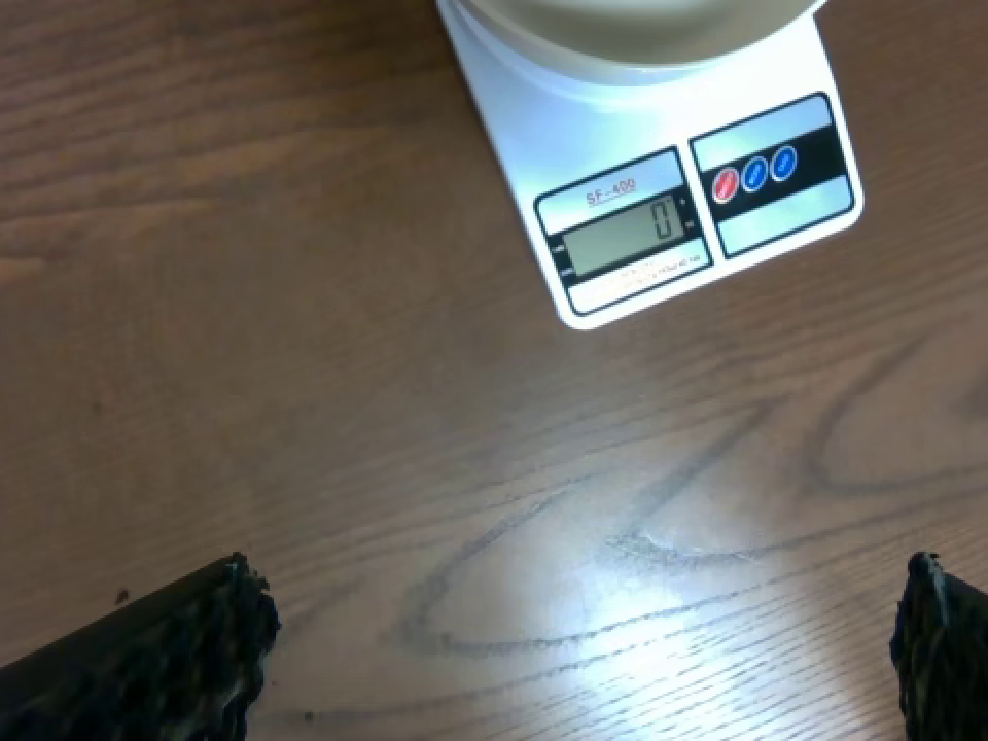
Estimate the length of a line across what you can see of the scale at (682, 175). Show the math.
Real size ≈ 15.2 cm
Opposite edges: (504, 170), (822, 45)
Size in the image = √((822 - 504)² + (170 - 45)²) = 342 px
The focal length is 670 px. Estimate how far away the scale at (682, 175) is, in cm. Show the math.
Distance = focal length × real size / size in the image = 670 × 15.2 / 342 = 29.8 cm
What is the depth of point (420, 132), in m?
0.295
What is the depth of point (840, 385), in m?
0.329
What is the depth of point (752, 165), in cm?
29.8
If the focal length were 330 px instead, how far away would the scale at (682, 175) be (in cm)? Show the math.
Distance = focal length × real size / size in the image = 330 × 15.2 / 342 = 14.7 cm
